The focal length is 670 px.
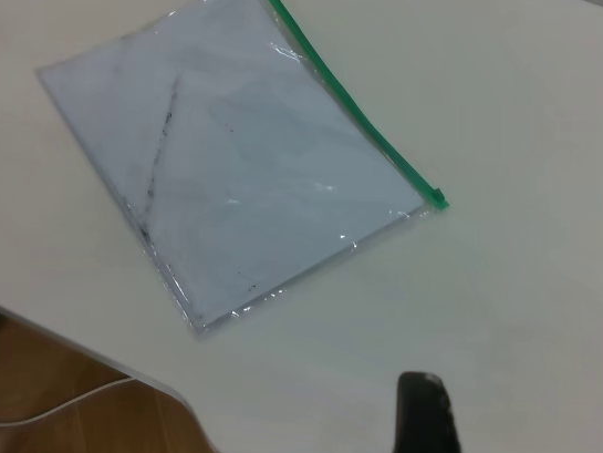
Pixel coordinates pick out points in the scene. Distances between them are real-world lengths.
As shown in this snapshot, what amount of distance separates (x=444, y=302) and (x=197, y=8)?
393 millimetres

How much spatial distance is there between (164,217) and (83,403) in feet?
2.951

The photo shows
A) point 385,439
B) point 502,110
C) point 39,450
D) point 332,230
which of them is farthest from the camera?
point 39,450

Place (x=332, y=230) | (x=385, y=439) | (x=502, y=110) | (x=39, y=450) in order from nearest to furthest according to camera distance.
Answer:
(x=385, y=439), (x=332, y=230), (x=502, y=110), (x=39, y=450)

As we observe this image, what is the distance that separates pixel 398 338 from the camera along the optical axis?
0.503 meters

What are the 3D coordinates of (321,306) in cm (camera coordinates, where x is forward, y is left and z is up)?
(51.5, -1.5, -6.1)

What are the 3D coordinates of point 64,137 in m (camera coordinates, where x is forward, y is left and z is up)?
(0.595, 0.207, 0.077)

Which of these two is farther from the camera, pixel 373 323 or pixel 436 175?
pixel 436 175

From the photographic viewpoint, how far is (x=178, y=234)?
545 millimetres

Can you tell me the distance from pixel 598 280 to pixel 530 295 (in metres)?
0.058

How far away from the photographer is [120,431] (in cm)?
129.2

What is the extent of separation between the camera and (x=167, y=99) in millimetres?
624

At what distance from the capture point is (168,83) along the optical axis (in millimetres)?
634

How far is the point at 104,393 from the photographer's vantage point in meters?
1.330

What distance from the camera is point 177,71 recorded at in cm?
64.3

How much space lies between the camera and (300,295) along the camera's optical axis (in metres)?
0.520

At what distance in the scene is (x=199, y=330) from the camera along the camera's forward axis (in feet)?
1.640

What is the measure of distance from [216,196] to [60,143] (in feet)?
0.485

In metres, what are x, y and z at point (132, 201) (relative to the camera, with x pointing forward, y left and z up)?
(0.561, 0.140, 0.021)

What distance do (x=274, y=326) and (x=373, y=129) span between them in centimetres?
21.5

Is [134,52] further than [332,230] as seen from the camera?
Yes

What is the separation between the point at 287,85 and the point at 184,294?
0.771 ft

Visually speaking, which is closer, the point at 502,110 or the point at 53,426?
the point at 502,110
